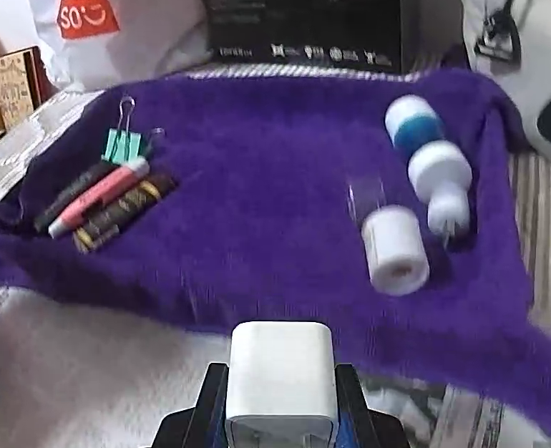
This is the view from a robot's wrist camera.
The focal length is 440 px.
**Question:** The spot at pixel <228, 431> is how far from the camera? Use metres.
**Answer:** 0.096 m

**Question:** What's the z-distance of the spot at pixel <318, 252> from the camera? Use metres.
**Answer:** 0.236 m

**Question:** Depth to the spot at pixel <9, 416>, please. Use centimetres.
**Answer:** 18.8 cm

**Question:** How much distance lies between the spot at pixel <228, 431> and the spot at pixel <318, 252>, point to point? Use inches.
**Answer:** 5.8 in

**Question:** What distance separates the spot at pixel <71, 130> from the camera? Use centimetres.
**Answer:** 34.1 cm

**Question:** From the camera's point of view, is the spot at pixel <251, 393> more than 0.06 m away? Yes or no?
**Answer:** Yes

